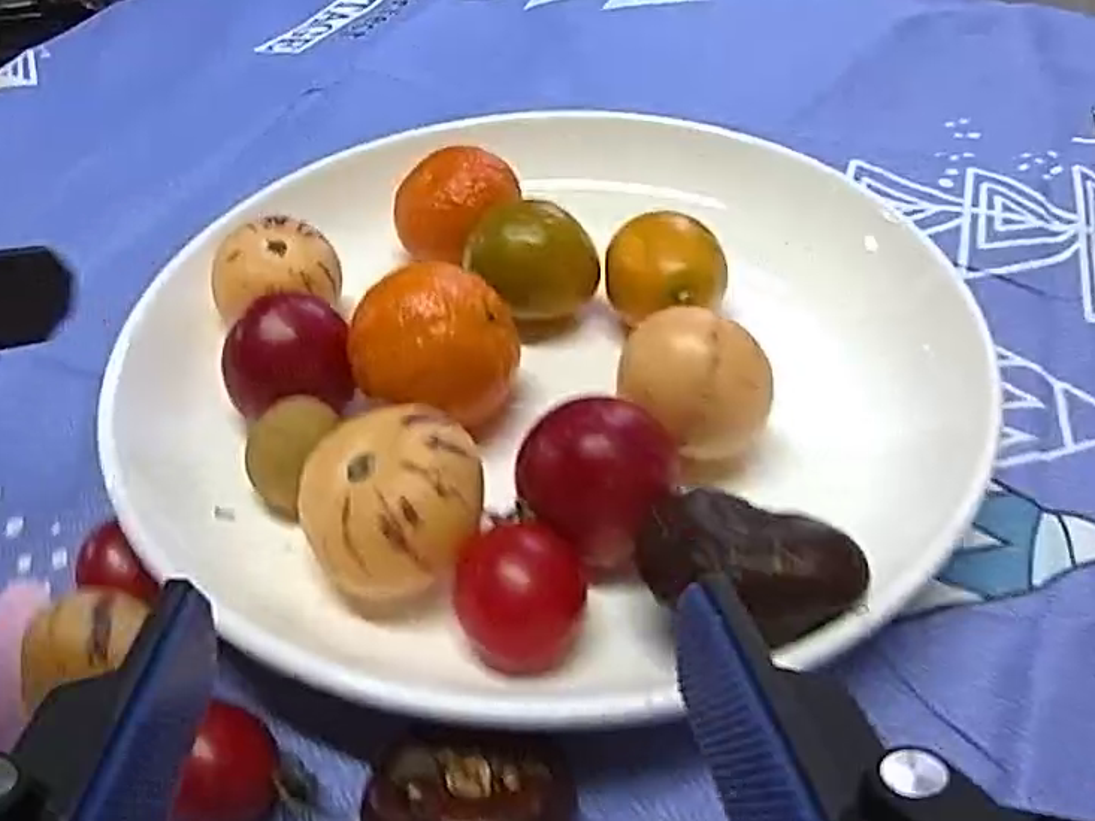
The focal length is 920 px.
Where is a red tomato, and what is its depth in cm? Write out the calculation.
Location: (523, 576)
Opposite edges: (454, 597), (586, 597)
Size in pixels = 586 − 454 = 132 px
Physical size ≈ 2.8 cm
Distance from the camera = focal length × physical size / size in pixels = 920 × 2.8 / 132 = 19.5 cm
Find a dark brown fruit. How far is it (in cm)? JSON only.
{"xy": [789, 570], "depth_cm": 16.8}
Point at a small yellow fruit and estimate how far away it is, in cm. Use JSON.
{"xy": [75, 638], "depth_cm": 18.4}
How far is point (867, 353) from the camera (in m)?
0.260
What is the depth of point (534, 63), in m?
0.472
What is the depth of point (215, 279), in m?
0.286
